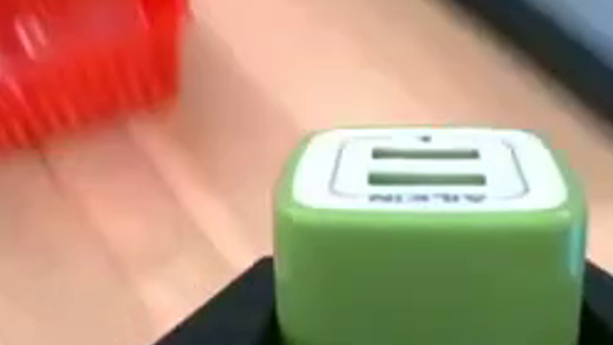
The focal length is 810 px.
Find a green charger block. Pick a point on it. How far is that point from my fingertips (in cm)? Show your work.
Where the fingertips would meet: at (427, 291), depth ≈ 10.9 cm
Green charger block: at (428, 212), depth ≈ 7.8 cm
Forward = object depth - fingertip depth = 7.8 - 10.9 = -3.1 cm
Right of the fingertips ≈ -0.3 cm
Down from the fingertips ≈ -1.3 cm
Total distance = √(forward² + right² + down²) = √((-3.1)² + (-0.3)² + (-1.3)²) = 3.4 cm
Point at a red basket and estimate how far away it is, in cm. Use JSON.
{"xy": [31, 1], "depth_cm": 38.4}
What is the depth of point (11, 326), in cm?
29.1
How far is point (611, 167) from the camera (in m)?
0.331
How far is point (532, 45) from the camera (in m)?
0.359
